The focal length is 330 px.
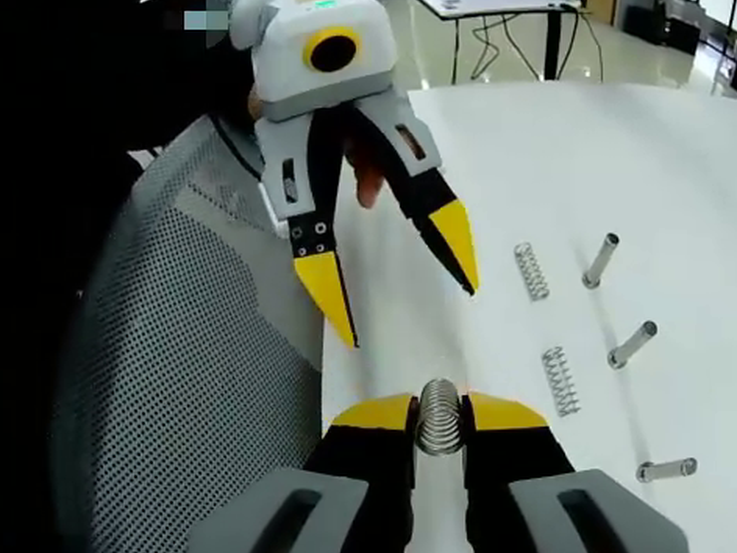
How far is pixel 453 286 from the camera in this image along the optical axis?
26.7 cm

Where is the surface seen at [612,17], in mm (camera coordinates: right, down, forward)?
(3141, -3538, 2506)

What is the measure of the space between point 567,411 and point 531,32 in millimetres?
3882

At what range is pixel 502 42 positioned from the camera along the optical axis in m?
2.33

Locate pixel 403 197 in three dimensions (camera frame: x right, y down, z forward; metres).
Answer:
(0.018, -0.042, 0.174)

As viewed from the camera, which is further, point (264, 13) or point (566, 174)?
point (566, 174)

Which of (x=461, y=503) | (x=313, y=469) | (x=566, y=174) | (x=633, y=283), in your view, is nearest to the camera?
(x=313, y=469)

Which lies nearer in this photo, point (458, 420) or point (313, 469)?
point (313, 469)

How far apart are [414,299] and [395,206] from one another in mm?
113

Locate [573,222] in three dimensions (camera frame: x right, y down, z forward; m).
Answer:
(0.196, -0.050, 0.272)

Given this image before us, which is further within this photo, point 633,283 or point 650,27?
point 650,27

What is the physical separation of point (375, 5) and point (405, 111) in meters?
0.07

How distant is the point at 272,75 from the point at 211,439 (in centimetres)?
21.8

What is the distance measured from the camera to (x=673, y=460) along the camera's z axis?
13.2 cm

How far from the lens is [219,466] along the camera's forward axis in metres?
0.18

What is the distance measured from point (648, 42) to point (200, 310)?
5.28 metres

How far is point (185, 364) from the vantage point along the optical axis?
19.5 centimetres

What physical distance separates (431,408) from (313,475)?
0.199 feet

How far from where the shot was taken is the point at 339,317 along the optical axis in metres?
0.16

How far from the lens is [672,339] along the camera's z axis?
0.593 feet

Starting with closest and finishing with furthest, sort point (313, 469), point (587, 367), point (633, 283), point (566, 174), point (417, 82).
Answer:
point (313, 469), point (587, 367), point (633, 283), point (566, 174), point (417, 82)

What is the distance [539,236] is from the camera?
0.897ft

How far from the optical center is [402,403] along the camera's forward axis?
0.10m
